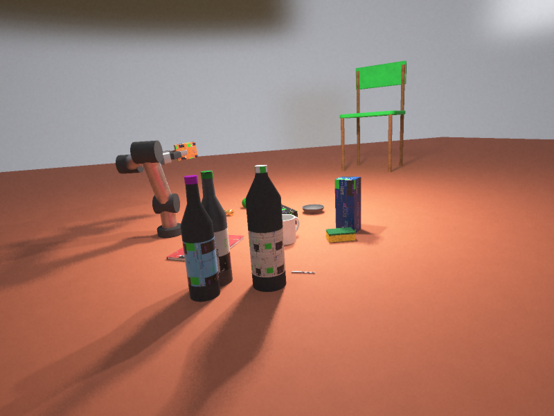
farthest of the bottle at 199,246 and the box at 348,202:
The box
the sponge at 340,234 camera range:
1153 millimetres
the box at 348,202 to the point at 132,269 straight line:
756 millimetres
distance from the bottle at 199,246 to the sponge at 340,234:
544 millimetres
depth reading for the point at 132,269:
1040 millimetres
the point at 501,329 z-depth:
638 millimetres
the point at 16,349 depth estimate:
675 millimetres
